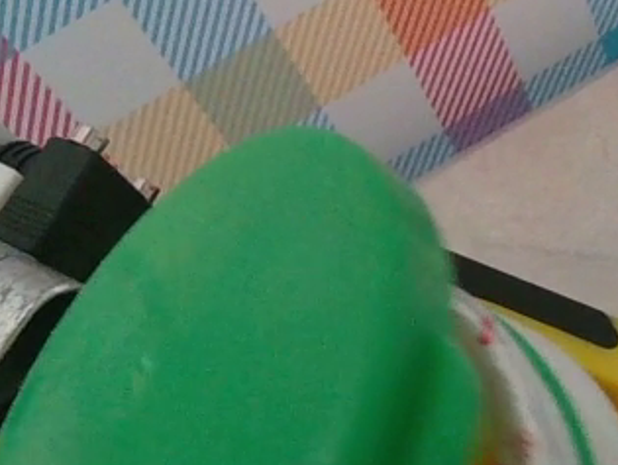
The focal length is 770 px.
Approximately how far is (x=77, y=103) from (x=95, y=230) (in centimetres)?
56.1

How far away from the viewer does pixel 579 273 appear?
0.511 m

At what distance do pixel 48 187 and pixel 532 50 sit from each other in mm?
654

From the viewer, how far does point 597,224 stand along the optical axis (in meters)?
0.532

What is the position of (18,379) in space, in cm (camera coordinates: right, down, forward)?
(-3.3, 1.6, 9.6)

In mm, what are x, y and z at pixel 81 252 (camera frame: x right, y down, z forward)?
(-29, 2, 106)

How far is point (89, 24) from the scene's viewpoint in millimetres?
602

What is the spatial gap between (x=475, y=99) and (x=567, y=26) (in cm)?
11.0

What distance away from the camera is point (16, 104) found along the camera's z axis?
24.74 inches

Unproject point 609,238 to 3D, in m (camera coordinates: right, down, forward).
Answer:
(0.208, 0.005, 0.518)

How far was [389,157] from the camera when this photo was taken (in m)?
0.727

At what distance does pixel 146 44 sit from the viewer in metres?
0.619

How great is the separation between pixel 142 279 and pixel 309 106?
2.061ft

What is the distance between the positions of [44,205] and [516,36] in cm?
64.1

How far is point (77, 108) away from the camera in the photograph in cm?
64.0

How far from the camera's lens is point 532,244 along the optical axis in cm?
55.1

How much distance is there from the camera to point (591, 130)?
0.598 m
